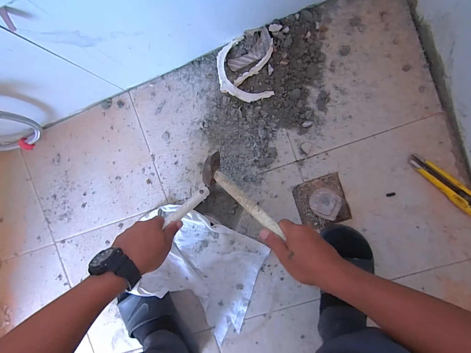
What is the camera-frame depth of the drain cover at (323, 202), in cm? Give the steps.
Edge pixels: (309, 196), (339, 211)
Actual size across the view ≈ 6.8 cm
Size in the image = sqrt((339 - 309)^2 + (211 - 196)^2) = 34 px
Focal length ≈ 250 px
Distance from the camera = focal length * actual size / size in the image = 250 * 6.8 / 34 = 50.0 cm
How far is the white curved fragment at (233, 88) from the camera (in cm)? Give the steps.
Edge pixels: (241, 36), (241, 100)
Actual size across the view ≈ 13.0 cm
Size in the image = 100 - 36 = 64 px
Distance from the camera = focal length * actual size / size in the image = 250 * 13.0 / 64 = 50.8 cm
